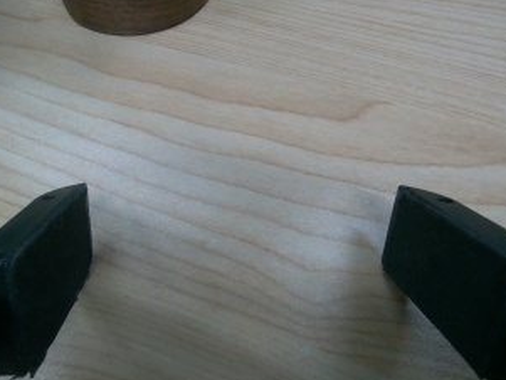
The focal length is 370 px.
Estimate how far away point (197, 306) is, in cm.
9.6
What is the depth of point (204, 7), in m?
0.150
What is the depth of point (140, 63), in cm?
13.6
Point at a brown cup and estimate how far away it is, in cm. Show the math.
Position in the image: (116, 10)
Edge pixels: (69, 11), (195, 11)
Apparent size = 195 - 69 = 126 px
Actual size ≈ 4.9 cm
Depth = focal length × actual size / apparent size = 370 × 4.9 / 126 = 14.4 cm
